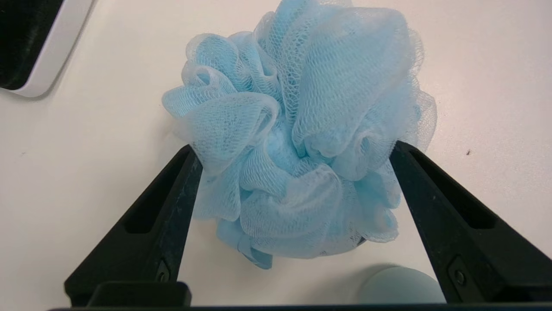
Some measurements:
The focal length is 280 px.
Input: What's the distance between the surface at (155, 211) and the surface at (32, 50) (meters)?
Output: 0.225 m.
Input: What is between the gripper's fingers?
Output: A light-blue mesh bath pouf is between the gripper's fingers.
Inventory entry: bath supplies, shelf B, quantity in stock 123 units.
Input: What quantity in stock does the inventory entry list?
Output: The entry lists 123 units in stock.
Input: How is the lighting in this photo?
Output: Fairly even, slightly dim indoor light
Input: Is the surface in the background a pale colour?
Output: Yes, the surface is a pale, whitish colour.
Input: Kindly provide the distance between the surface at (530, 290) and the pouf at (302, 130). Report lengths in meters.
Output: 0.079 m.
